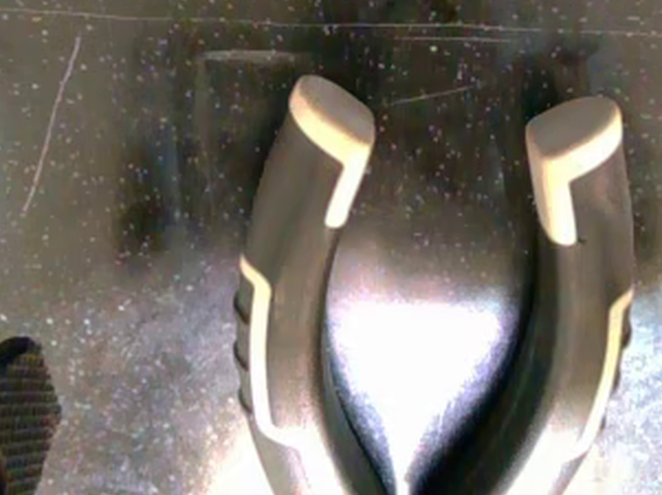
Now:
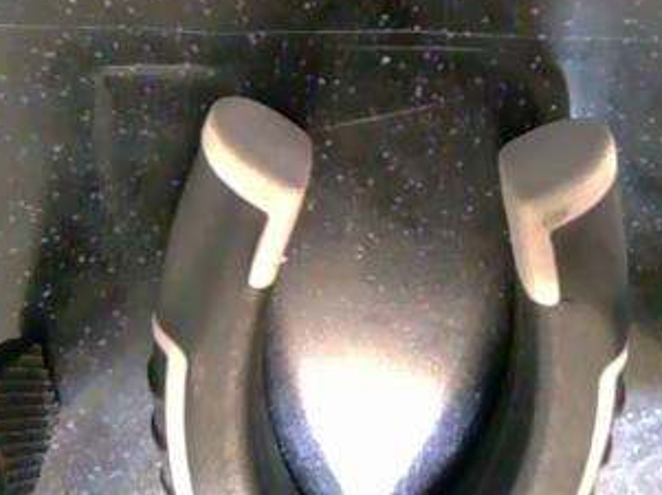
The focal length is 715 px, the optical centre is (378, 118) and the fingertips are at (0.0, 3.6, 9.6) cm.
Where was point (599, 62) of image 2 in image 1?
[607, 52]
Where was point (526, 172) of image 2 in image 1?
[549, 136]
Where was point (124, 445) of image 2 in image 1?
[201, 382]
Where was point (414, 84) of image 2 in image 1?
[456, 69]
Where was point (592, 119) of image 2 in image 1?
[603, 98]
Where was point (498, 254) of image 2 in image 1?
[523, 215]
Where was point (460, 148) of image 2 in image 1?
[493, 123]
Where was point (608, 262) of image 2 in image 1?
[616, 211]
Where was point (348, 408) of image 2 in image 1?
[394, 350]
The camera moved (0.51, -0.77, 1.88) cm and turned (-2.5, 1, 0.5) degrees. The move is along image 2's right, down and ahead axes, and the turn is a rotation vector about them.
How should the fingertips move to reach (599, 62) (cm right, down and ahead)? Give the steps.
In image 1: (607, 52)
Lens distortion: small
With the camera's turn undone = (607, 52) rotated by (2.5, -1, -0.5) degrees = (594, 19)
Shift in y = 19 - 62 = -43 px
Pixels from centre = 19 - 118 = -99 px
Depth = (focal length × move down - pixels from centre × move ahead) / shift = (715 × (-0.77) - (-99) × 1.88) / (-43) = (-550.55 - (-186.12)) / (-43) = -364.43 / (-43) = 8.5 cm
Right of the camera = (x - centre x) × depth / focal length = (599 - 378) × 8.5 / 715 = 2.6 cm
Down from the camera = (y - centre y) × depth / focal length = (62 - 118) × 8.5 / 715 = -0.7 cm
From the fingertips = (right, down, depth) - fingertips = (2.6, -0.7, 8.5) - (0.0, 3.6, 9.6) = (2.6, -4.3, -1.1) cm
Between the fingers? no
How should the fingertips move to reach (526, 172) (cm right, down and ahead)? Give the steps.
In image 1: (549, 136)
Lens distortion: small
With the camera's turn undone = (549, 136) rotated by (2.5, -1, -0.5) degrees = (536, 103)
Shift in y = 103 - 172 = -69 px
Pixels from centre = 103 - 118 = -15 px
Depth = (focal length × move down - pixels from centre × move ahead) / shift = (715 × (-0.77) - (-15) × 1.88) / (-69) = (-550.55 - (-28.2)) / (-69) = -522.35 / (-69) = 7.6 cm
Right of the camera = (x - centre x) × depth / focal length = (526 - 378) × 7.6 / 715 = 1.6 cm
Down from the camera = (y - centre y) × depth / focal length = (172 - 118) × 7.6 / 715 = 0.6 cm
From the fingertips = (right, down, depth) - fingertips = (1.6, 0.6, 7.6) - (0.0, 3.6, 9.6) = (1.6, -3.0, -2.0) cm
Between the fingers? no
